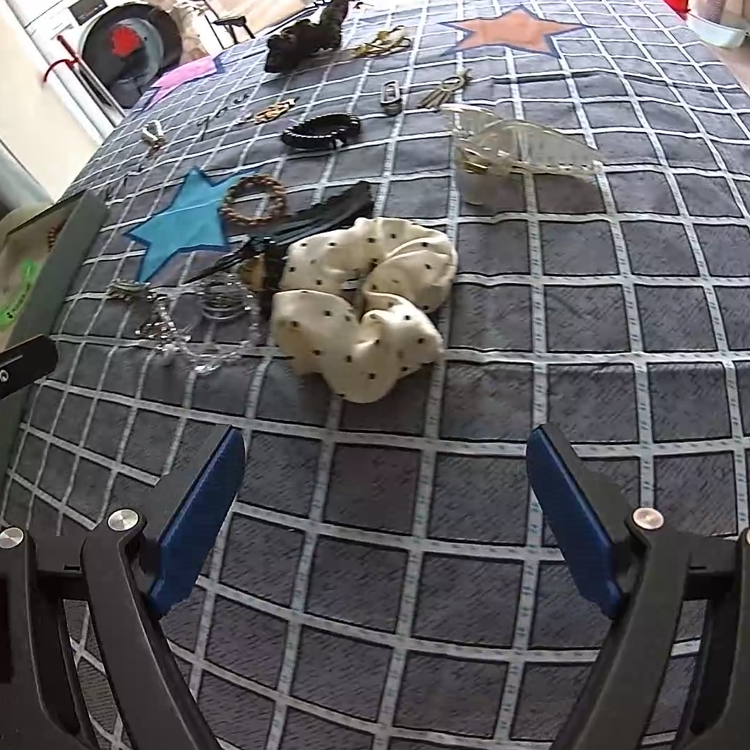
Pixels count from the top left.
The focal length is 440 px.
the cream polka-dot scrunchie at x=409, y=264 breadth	6.0 centimetres
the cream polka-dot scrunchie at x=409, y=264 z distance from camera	18.4 centimetres
